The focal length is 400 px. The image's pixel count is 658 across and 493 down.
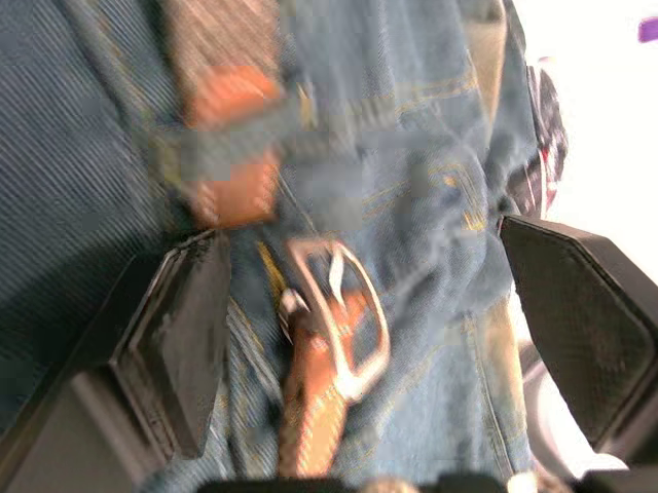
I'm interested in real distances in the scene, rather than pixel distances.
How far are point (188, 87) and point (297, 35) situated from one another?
0.04 meters

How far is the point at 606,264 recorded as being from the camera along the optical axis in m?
0.07

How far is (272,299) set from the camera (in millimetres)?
112

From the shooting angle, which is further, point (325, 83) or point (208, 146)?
point (325, 83)

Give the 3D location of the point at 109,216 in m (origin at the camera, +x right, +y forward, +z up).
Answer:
(-0.048, 0.089, 0.006)

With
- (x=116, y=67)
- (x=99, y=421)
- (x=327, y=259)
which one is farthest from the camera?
(x=327, y=259)

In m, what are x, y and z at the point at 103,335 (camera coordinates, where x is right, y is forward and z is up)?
(-0.034, 0.060, -0.014)

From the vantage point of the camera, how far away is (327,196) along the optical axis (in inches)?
5.06

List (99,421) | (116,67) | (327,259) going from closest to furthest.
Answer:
(99,421) → (116,67) → (327,259)

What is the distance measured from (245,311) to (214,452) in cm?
3.4

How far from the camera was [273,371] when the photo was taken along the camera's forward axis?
0.11m

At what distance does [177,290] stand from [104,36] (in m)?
0.06

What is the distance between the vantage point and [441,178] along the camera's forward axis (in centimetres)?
16.6

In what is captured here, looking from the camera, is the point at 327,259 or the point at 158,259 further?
the point at 327,259

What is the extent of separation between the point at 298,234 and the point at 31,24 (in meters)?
0.08

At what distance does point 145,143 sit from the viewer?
0.09 meters

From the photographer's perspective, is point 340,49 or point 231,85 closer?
point 231,85

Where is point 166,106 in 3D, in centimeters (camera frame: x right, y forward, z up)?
(-3.7, 9.2, 3.1)

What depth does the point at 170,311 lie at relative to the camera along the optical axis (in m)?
0.06

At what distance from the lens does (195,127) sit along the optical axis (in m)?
0.10

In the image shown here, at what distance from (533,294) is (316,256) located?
58mm

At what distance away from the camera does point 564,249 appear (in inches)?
3.01
